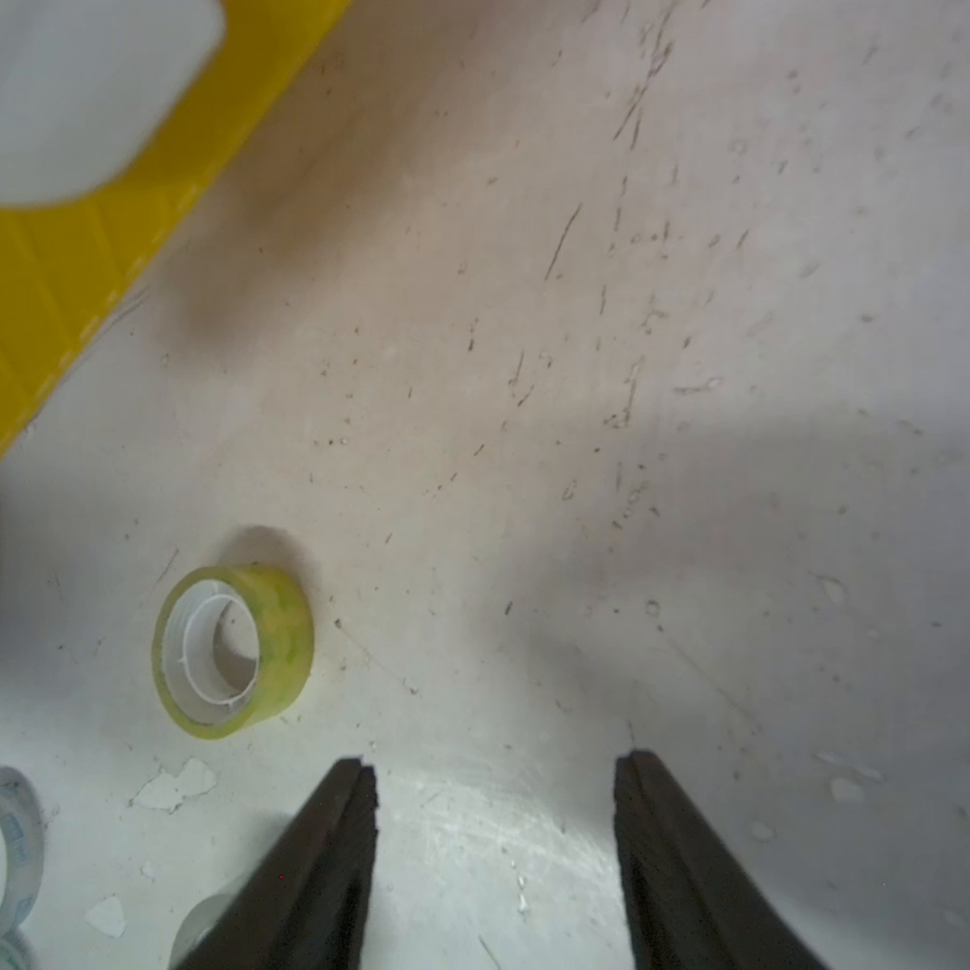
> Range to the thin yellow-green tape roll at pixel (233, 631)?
16.6 centimeters
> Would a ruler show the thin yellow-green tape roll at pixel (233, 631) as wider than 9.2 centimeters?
no
